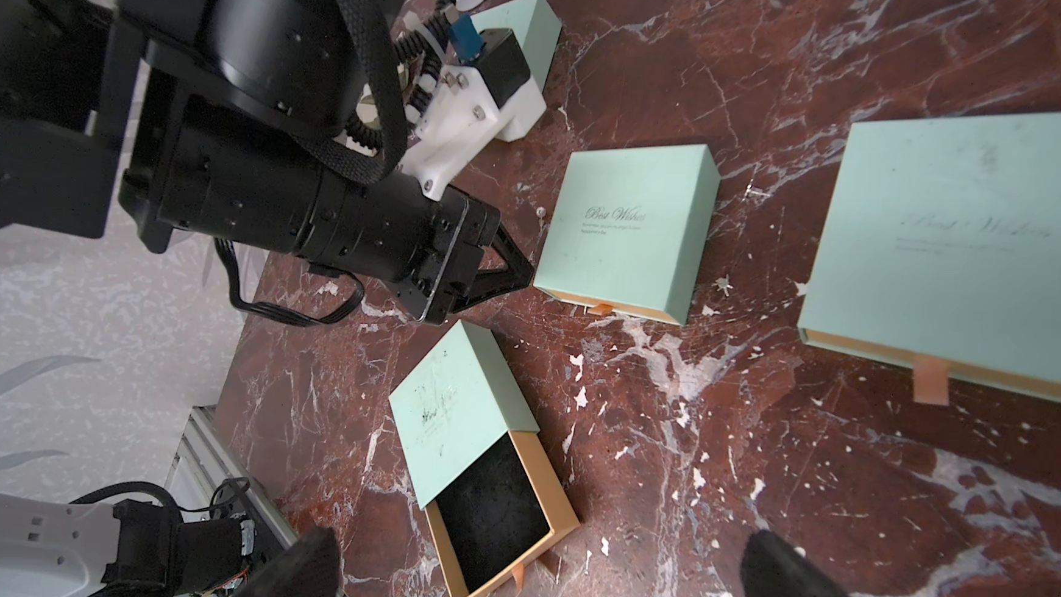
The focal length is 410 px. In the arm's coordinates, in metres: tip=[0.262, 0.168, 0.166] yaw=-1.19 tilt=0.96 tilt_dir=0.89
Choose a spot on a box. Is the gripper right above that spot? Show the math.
Box: pixel (636, 200)
Where the gripper would land: (709, 502)
Offset right in the picture ≈ -0.012 m
Offset up in the picture ≈ 0.155 m
Picture right, in the arm's axes = (cos(yaw), sin(yaw)) = (cos(-1.19), sin(-1.19)) = (0.372, -0.928)
Picture up, in the arm's axes = (-sin(yaw), cos(yaw)) = (0.928, 0.372)
Move = offset right × picture right + offset up × picture up = -0.012 × (0.372, -0.928) + 0.155 × (0.928, 0.372) = (0.139, 0.069) m
Target = tip + move = (0.262, 0.168) + (0.139, 0.069) = (0.401, 0.237) m
Distance to move = √(0.139² + 0.069²) = 0.155 m
Lined up (within 0.02 m)? 0.155 ≥ 0.02, so no
